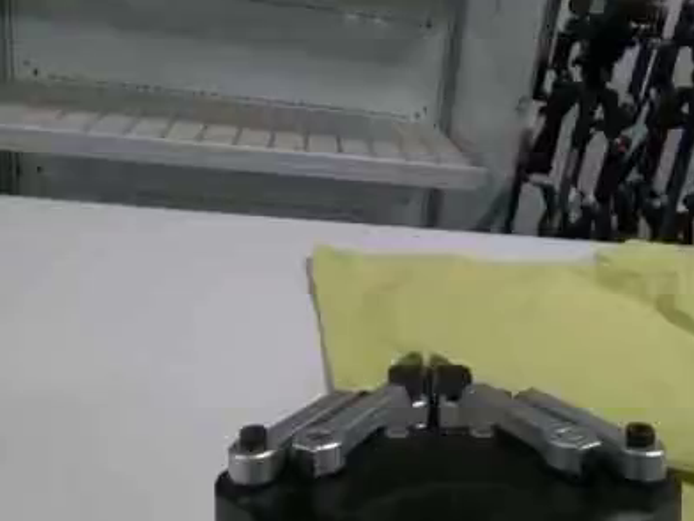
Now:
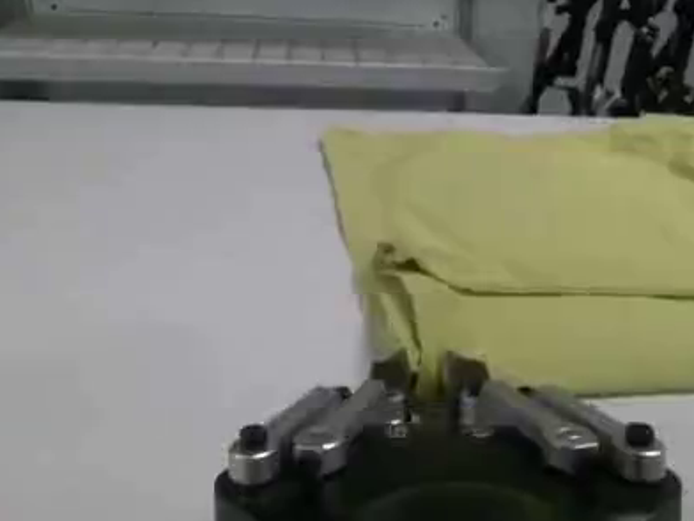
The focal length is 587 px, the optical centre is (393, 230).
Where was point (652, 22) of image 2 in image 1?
[625, 133]
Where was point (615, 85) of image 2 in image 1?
[588, 188]
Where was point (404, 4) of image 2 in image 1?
[387, 94]
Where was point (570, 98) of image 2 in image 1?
[545, 195]
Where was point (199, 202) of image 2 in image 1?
[176, 334]
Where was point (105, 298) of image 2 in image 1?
[66, 464]
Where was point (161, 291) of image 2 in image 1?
[131, 455]
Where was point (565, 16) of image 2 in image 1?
[541, 118]
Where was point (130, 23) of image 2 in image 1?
[112, 95]
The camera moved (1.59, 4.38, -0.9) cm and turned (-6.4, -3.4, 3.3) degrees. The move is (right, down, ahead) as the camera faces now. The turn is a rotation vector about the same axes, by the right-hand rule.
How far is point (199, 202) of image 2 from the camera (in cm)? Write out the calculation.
Match in image 1: (176, 334)
Lens distortion: small
Without the rotation = (176, 334) rotated by (6.4, 3.4, -3.3) degrees = (222, 277)
Parallax in y = 277 - 202 = 75 px
Pixels from centre = 277 - 230 = 47 px
Depth = (focal length * move down - pixels from centre * move ahead) / parallax = (587 * 4.38 - 47 * (-0.9)) / 75 = (2571.06 - (-42.3)) / 75 = 2613.36 / 75 = 34.8 cm
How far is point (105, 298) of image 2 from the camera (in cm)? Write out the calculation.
Match in image 1: (66, 464)
Lens distortion: small
Without the rotation = (66, 464) rotated by (6.4, 3.4, -3.3) degrees = (133, 401)
Parallax in y = 401 - 298 = 103 px
Pixels from centre = 401 - 230 = 171 px
Depth = (focal length * move down - pixels from centre * move ahead) / parallax = (587 * 4.38 - 171 * (-0.9)) / 103 = (2571.06 - (-153.9)) / 103 = 2724.96 / 103 = 26.5 cm
